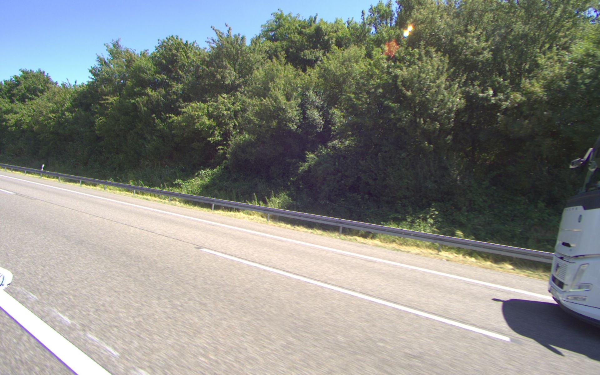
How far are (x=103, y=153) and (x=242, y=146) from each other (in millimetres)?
20577

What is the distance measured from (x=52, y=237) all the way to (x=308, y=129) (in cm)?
1518

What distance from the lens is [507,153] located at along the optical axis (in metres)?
18.2

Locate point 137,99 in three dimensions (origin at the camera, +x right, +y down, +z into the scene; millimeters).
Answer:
(-14885, -8449, 28072)

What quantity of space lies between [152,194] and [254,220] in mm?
11887

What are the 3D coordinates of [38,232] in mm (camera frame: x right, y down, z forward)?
(-5790, 770, 6798)

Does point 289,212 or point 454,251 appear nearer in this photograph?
point 454,251

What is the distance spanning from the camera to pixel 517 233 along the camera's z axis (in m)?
12.9

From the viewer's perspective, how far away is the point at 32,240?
19.6 feet

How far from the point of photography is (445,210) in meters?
15.8

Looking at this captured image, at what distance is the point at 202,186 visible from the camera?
21.1 metres

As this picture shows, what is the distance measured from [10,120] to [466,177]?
6101cm

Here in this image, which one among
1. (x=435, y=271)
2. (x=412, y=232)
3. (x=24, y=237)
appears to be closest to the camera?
(x=24, y=237)

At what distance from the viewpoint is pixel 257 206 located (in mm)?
15822

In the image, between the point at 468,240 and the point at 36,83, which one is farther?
the point at 36,83

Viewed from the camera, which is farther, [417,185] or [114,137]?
[114,137]

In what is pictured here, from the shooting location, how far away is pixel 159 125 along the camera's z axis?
90.2ft

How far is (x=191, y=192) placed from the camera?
22.9 meters

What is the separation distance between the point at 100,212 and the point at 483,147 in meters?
17.9

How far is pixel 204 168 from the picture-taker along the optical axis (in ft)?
85.3

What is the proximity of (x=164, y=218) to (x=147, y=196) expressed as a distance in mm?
13407

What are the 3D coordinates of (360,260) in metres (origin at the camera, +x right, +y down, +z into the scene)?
(1.63, 1.71, 8.52)

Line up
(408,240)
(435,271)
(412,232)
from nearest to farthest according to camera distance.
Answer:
(435,271) → (412,232) → (408,240)
